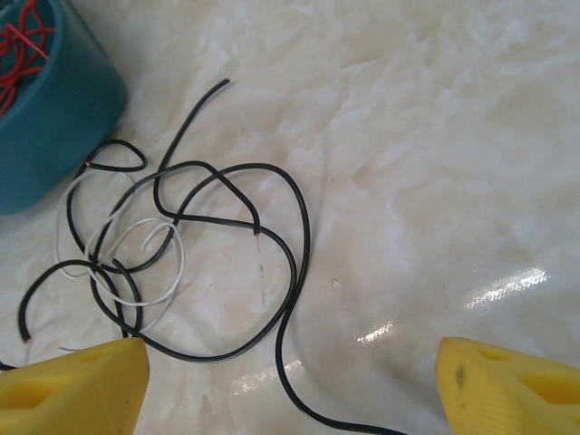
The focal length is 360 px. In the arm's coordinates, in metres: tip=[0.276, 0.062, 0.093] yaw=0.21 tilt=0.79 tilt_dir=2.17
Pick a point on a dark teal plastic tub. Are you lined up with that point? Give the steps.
Dark teal plastic tub: pixel (69, 109)
Going straight down, the gripper lands at: (353, 339)
Gap right in the image ≈ -0.156 m
Gap up in the image ≈ 0.131 m
Image right, in the arm's axes = (cos(yaw), sin(yaw)) = (cos(0.21), sin(0.21)) = (0.978, 0.208)
Image up, in the arm's axes = (-sin(yaw), cos(yaw)) = (-0.208, 0.978)
Move = gap right · image right + gap up · image up = -0.156 · (0.978, 0.208) + 0.131 · (-0.208, 0.978) = (-0.180, 0.096) m
New position = tip + move = (0.276, 0.062) + (-0.180, 0.096) = (0.096, 0.158) m
Distance to move = √((-0.180)² + 0.096²) = 0.204 m
Lined up (within 0.02 m)? 0.204 ≥ 0.02, so no
